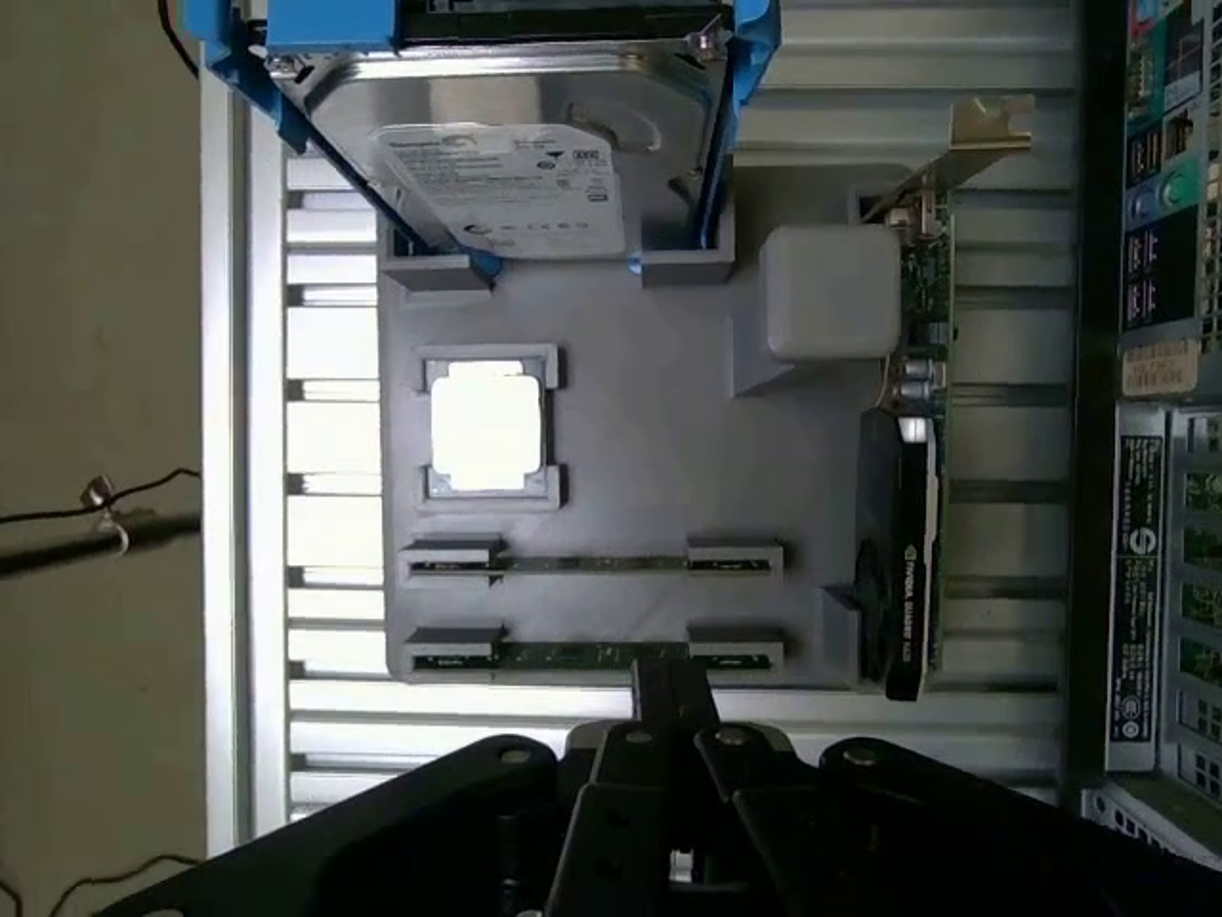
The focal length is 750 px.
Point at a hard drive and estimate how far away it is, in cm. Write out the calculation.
Position in the image: (506, 182)
Edges: (355, 170), (719, 124)
Apparent span = √((719 − 355)² + (170 − 124)²) = 367 px
Actual span ≈ 9.9 cm
Distance = focal length × actual span ÷ apparent span = 750 × 9.9 ÷ 367 = 20.2 cm
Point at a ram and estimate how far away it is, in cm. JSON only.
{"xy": [564, 656], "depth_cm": 29.4}
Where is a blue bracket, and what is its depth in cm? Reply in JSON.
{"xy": [736, 115], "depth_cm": 17.2}
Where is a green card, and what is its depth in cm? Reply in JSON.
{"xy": [913, 478], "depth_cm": 22.5}
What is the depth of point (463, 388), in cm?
29.0
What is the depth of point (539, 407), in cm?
29.0
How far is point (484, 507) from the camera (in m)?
0.295
